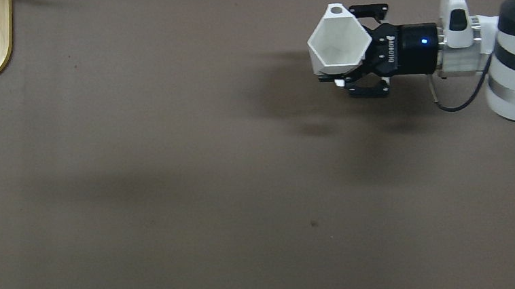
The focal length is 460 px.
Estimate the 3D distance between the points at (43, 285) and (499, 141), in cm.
86.1
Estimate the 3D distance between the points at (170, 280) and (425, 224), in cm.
47.2
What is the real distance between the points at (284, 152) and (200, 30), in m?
0.277
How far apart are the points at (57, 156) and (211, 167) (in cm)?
28.1
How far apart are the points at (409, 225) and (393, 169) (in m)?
0.105
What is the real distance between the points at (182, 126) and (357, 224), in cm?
36.6
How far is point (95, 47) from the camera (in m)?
0.865
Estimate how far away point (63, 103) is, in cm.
85.3
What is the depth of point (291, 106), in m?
0.851
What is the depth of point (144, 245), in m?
0.838
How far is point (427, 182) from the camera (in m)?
0.844
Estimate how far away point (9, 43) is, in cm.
84.7
